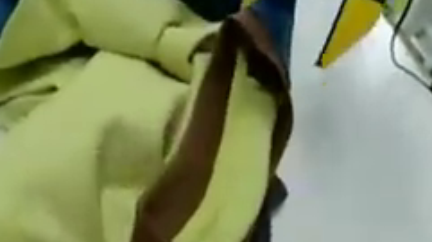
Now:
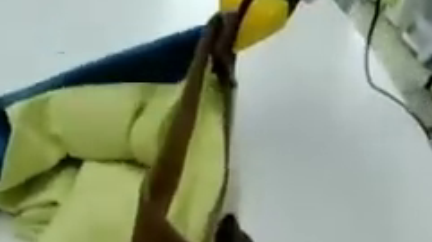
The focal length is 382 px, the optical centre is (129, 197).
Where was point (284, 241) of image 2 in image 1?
[322, 194]
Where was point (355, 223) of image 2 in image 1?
[391, 191]
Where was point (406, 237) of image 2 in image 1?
out of view
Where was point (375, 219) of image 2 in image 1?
[409, 192]
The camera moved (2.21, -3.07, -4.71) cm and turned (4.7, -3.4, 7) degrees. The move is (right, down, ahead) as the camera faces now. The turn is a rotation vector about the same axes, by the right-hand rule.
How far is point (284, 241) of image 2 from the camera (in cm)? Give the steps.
Match in image 1: (322, 194)
Lens distortion: too large to triangulate
Depth ≈ 25.5 cm
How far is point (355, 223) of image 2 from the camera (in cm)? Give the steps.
Match in image 1: (391, 191)
Lens distortion: too large to triangulate
Depth ≈ 26.7 cm
